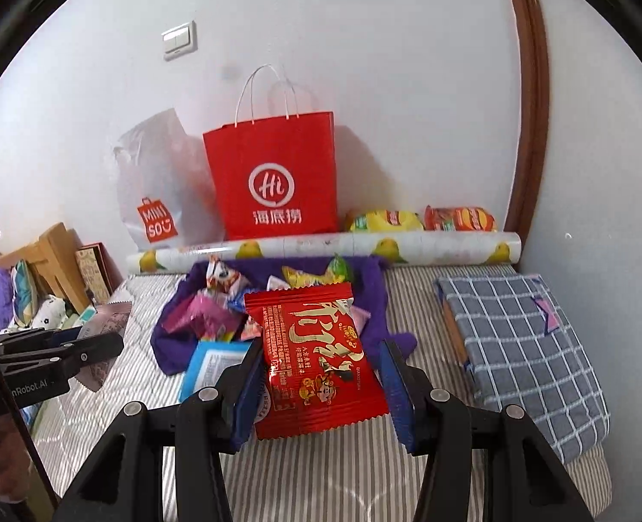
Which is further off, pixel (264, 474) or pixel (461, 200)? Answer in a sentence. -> The farther one is pixel (461, 200).
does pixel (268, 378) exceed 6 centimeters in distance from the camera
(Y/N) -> Y
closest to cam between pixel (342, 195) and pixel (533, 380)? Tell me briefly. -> Pixel (533, 380), by the look of it.
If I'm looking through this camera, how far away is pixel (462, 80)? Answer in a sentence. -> Pixel (462, 80) sits about 41 centimeters away.
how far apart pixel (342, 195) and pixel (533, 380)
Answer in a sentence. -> The distance is about 52 centimeters.
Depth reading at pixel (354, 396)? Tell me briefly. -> Around 9 centimeters.
